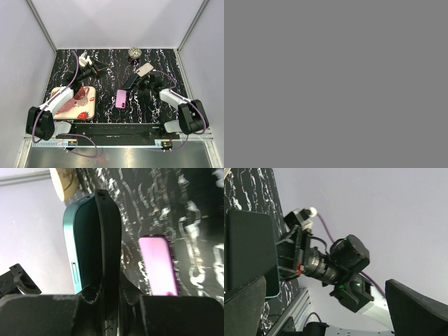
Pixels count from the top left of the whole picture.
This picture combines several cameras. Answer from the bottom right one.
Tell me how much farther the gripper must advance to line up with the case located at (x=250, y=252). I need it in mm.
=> About 122 mm, forward only.
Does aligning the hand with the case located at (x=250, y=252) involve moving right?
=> No.
